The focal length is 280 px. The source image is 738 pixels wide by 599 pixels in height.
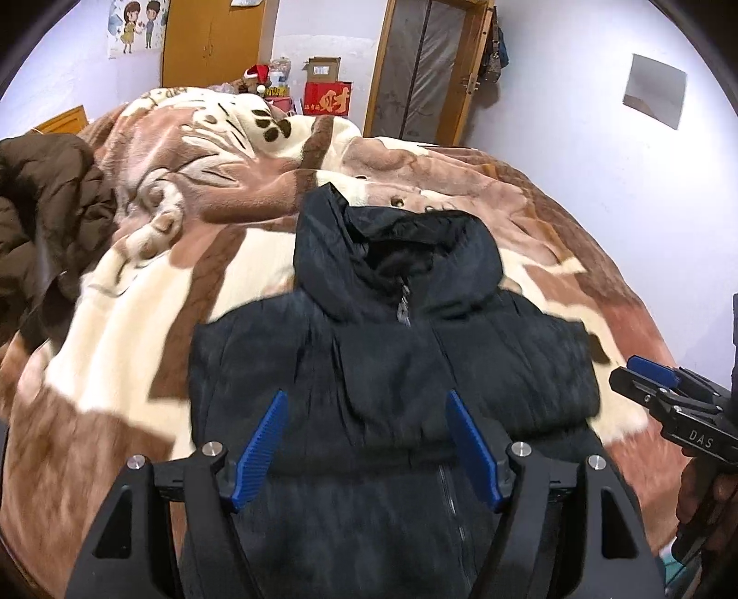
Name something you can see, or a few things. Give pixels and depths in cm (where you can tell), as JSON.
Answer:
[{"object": "door", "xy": [425, 69]}, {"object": "plush blanket", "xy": [139, 323], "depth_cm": 30.7}]

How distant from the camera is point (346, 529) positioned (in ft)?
0.610

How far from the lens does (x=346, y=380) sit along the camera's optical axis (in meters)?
0.243

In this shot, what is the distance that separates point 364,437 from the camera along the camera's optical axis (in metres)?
0.227

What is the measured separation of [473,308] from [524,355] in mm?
97

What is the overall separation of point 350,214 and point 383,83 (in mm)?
2654

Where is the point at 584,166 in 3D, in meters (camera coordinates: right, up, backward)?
(1.220, 0.837, -1.054)

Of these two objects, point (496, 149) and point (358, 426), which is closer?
point (358, 426)

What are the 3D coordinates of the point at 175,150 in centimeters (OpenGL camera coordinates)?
(-36.8, 32.1, -38.6)

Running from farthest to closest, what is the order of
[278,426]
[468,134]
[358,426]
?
1. [468,134]
2. [358,426]
3. [278,426]

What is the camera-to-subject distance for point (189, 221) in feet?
1.514

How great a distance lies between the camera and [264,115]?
53.3 cm

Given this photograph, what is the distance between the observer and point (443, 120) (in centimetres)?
232.8

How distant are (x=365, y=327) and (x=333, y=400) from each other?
0.085m

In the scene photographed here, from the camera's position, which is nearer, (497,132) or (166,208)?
(166,208)

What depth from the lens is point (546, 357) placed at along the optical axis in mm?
288

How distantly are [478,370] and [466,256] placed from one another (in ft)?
0.588

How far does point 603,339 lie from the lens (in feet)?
1.289
